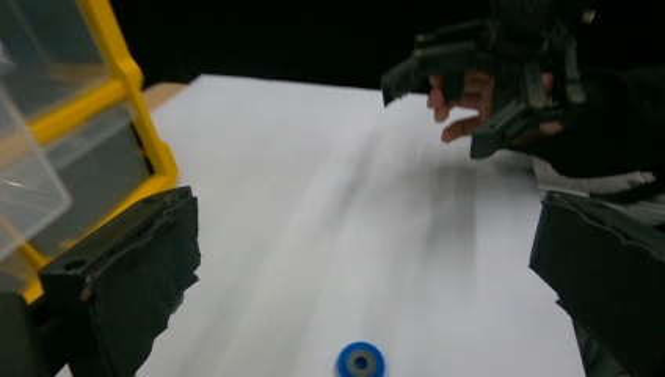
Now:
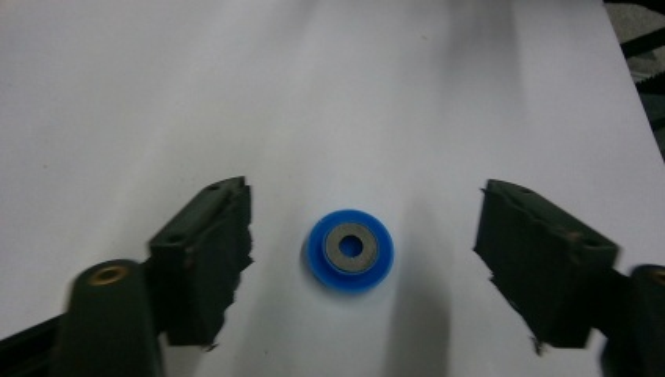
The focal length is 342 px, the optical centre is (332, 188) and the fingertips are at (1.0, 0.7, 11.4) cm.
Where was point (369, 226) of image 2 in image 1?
[371, 352]
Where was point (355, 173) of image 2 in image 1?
[366, 319]
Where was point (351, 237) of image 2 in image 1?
[361, 358]
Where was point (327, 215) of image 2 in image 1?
[348, 345]
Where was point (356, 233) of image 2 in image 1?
[364, 356]
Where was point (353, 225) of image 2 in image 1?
[363, 351]
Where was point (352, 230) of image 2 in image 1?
[362, 354]
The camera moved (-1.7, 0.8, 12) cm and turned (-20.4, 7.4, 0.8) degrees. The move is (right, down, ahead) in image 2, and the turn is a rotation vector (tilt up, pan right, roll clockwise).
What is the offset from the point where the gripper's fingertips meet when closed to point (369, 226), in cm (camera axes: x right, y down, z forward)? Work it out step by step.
Same point in image 1: (371, 352)
Lens distortion: small
Without the rotation = (371, 352) rotated by (20.4, -7.4, -0.8) degrees = (326, 218)
Shift in x = 326 − 369 = -43 px
Pixels from centre = 326 − 332 = -6 px
Depth = (focal length × move right − pixels from centre × move ahead) ÷ shift = (342 × (-1.7) − (-6) × 12) ÷ (-43) = (-581.4 − (-72)) ÷ (-43) = -509.4 ÷ (-43) = 11.8 cm
Right of the camera = (x − centre x) × depth ÷ focal length = (369 − 332) × 11.8 ÷ 342 = 1.3 cm
Down from the camera = (y − centre y) × depth ÷ focal length = (226 − 188) × 11.8 ÷ 342 = 1.3 cm
From the fingertips = (right, down, depth) − fingertips = (1.3, 1.3, 11.8) − (1.0, 0.7, 11.4) = (0.3, 0.6, 0.4) cm
Between the fingers? yes
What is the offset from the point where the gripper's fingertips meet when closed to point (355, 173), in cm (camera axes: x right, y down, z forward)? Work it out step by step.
Same point in image 1: (366, 319)
Lens distortion: small
Without the rotation = (366, 319) rotated by (20.4, -7.4, -0.8) degrees = (321, 191)
Shift in x = 321 − 355 = -34 px
Pixels from centre = 321 − 332 = -11 px
Depth = (focal length × move right − pixels from centre × move ahead) ÷ shift = (342 × (-1.7) − (-11) × 12) ÷ (-34) = (-581.4 − (-132)) ÷ (-34) = -449.4 ÷ (-34) = 13.2 cm
Right of the camera = (x − centre x) × depth ÷ focal length = (355 − 332) × 13.2 ÷ 342 = 0.9 cm
Down from the camera = (y − centre y) × depth ÷ focal length = (173 − 188) × 13.2 ÷ 342 = -0.6 cm
From the fingertips = (right, down, depth) − fingertips = (0.9, -0.6, 13.2) − (1.0, 0.7, 11.4) = (-0.1, -1.3, 1.8) cm
Between the fingers? no
